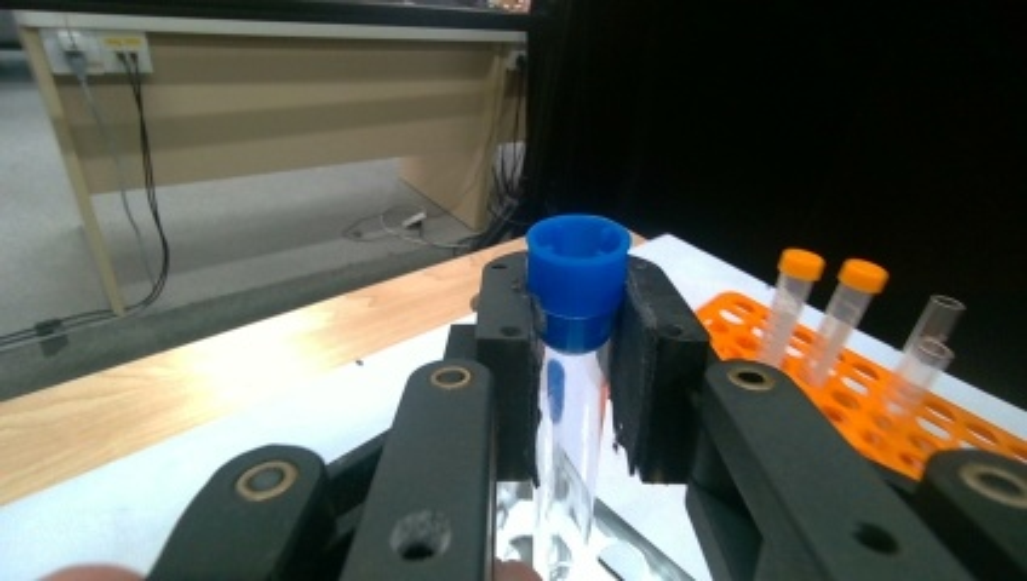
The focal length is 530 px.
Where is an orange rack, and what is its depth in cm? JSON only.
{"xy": [897, 441], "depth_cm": 30.1}
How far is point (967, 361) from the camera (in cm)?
90.3
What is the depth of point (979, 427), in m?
0.322
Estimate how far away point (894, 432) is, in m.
0.307
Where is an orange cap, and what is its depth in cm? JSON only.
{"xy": [861, 274], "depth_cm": 29.5}
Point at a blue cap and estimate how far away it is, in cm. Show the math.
Position in the image: (580, 243)
Edge pixels: (577, 216), (577, 352)
Size in the image = 352 - 216 = 136 px
Actual size ≈ 2.7 cm
Distance = focal length * actual size / size in the image = 530 * 2.7 / 136 = 10.5 cm
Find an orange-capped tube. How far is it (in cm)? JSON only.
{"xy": [800, 265], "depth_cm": 29.8}
